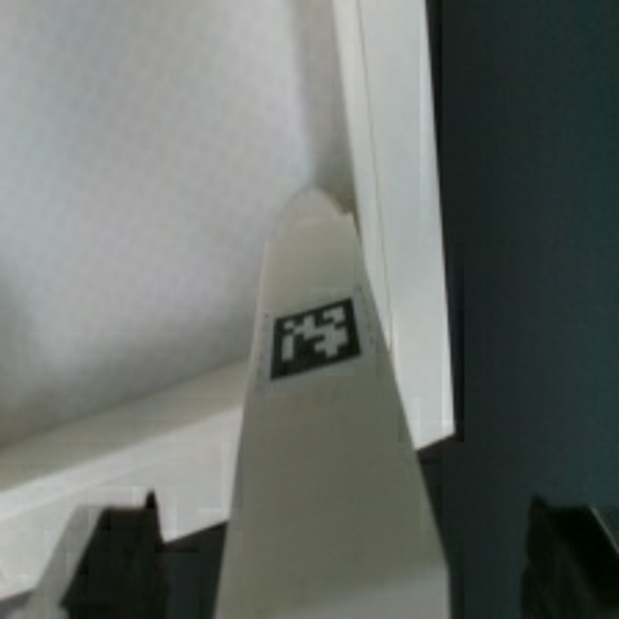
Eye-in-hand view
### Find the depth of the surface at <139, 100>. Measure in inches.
6.8

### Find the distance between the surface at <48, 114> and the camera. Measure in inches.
6.8

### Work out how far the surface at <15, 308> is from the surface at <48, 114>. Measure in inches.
2.0

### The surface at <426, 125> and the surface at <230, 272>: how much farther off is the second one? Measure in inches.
1.5

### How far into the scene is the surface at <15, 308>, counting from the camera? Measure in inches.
7.4

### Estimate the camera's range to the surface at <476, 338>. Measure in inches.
7.7

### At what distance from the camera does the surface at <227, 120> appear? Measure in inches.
6.8

